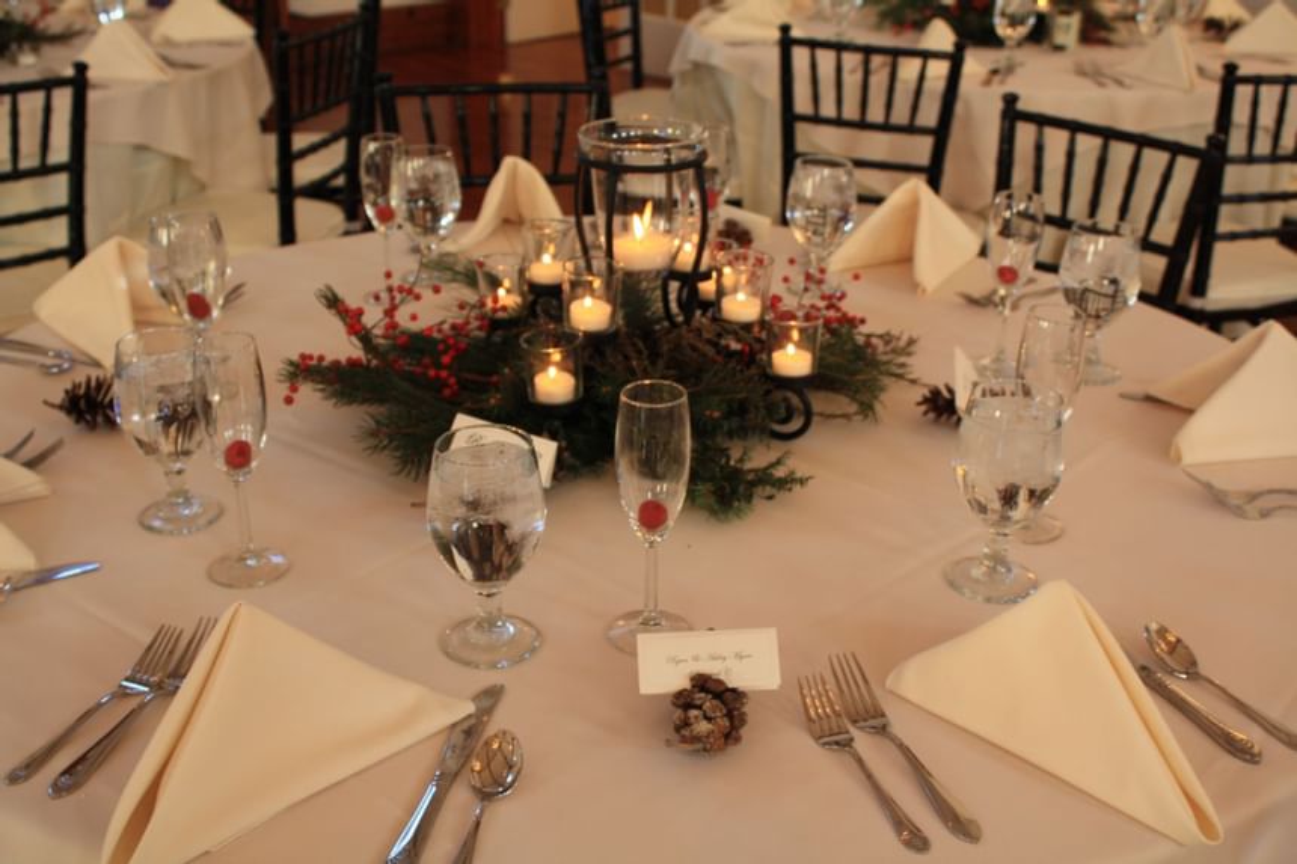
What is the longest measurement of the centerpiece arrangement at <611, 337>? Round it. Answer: about 0.5 metres
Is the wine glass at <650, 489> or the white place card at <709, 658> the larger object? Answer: the wine glass
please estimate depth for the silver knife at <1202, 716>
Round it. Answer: about 1.3 metres
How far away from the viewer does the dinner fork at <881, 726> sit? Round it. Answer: about 1.3 metres
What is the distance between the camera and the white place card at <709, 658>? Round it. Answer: about 1.3 metres
